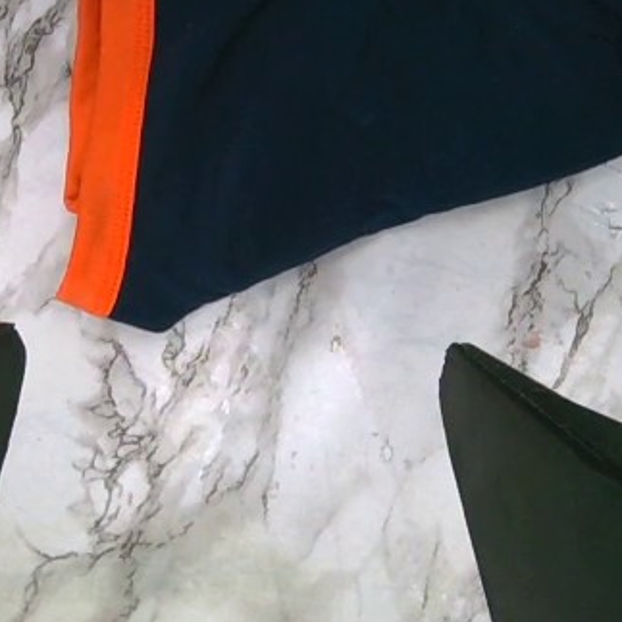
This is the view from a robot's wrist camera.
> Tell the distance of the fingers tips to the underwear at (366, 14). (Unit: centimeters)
15.6
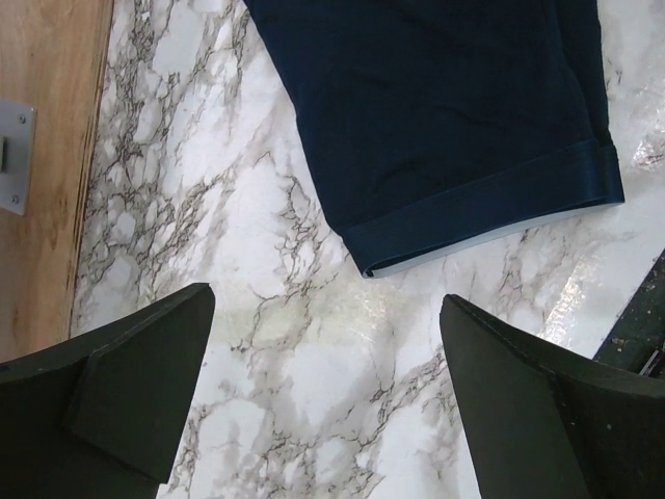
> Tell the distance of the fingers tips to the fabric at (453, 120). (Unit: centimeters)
15.6
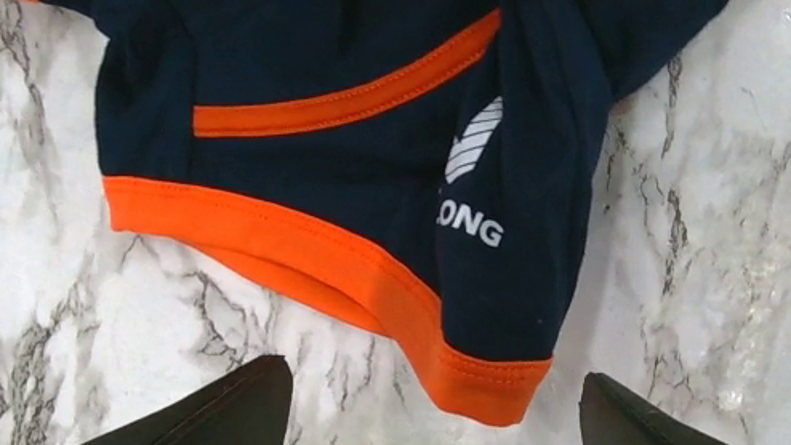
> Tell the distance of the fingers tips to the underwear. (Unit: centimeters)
9.1
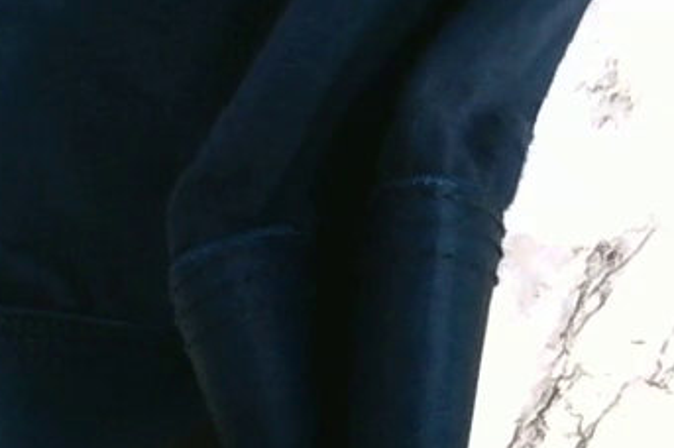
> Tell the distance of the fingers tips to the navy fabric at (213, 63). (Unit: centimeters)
6.1
